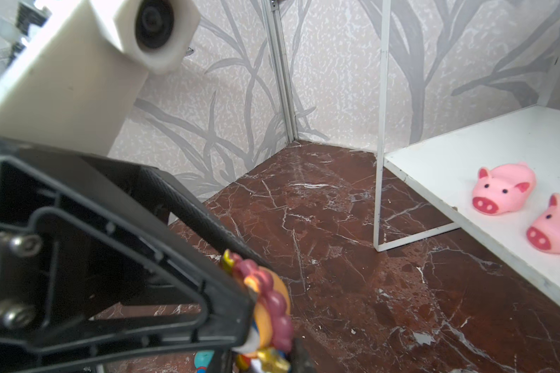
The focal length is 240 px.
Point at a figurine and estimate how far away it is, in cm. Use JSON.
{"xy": [504, 186], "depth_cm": 18.3}
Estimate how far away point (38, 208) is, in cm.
6.8
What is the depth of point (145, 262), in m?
0.070
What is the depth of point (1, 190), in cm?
6.3
